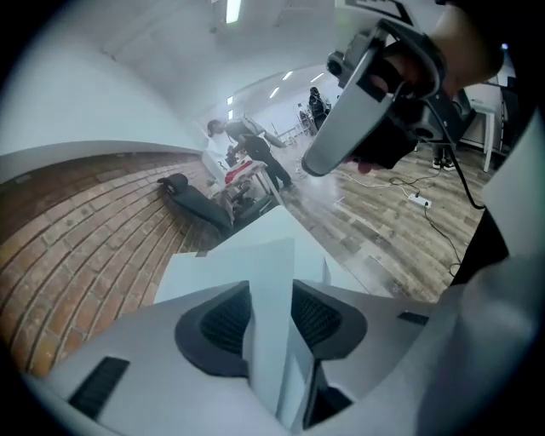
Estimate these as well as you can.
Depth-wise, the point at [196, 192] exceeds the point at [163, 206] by 13 inches.
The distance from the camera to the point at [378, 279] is 28 inches.
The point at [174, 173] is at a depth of 41 inches.
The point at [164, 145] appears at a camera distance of 33 inches.
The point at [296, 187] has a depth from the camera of 90 inches.
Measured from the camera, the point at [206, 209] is 34 inches away.
